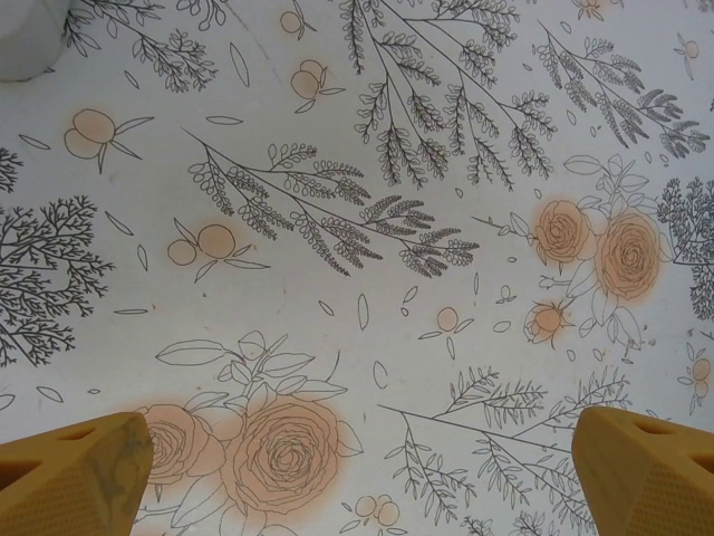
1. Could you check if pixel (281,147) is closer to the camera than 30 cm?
yes
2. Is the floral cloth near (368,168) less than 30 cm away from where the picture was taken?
yes
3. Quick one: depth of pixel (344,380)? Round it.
16 cm
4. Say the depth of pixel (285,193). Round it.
15 cm
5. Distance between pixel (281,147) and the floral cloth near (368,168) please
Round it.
3 cm
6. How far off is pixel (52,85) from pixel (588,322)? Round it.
22 cm
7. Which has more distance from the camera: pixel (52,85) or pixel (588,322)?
pixel (588,322)
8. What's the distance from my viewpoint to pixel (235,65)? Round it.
14 cm
